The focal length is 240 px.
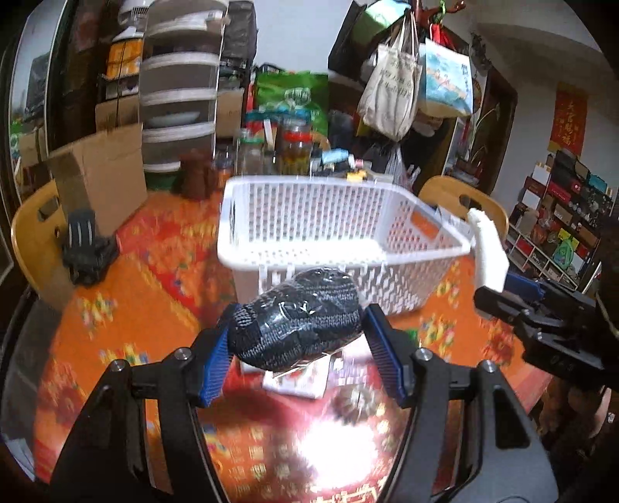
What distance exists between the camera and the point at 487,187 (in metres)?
2.565

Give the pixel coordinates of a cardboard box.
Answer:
[101,174]

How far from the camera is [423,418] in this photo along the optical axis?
45 millimetres

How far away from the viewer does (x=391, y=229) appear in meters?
0.494

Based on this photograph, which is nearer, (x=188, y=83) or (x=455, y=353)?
(x=455, y=353)

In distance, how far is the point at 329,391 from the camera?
254 millimetres

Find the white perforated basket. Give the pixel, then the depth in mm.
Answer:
(341,247), 495 mm

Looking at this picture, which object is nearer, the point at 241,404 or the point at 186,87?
the point at 241,404

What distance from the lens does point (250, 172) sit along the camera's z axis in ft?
2.114

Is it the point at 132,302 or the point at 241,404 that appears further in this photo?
the point at 132,302

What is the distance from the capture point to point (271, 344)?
3.77 inches

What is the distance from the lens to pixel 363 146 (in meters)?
1.309

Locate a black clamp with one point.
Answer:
[87, 252]

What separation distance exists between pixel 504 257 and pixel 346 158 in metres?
0.795

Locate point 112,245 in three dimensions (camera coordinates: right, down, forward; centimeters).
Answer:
(-38.4, -0.2, 36.8)

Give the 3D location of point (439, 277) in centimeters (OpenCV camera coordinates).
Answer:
(20.4, 4.5, 31.3)

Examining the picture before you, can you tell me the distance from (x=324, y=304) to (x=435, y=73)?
1.207 metres

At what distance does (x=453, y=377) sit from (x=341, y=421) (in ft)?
0.736

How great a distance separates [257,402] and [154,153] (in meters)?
0.715

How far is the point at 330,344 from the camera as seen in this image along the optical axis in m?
0.108
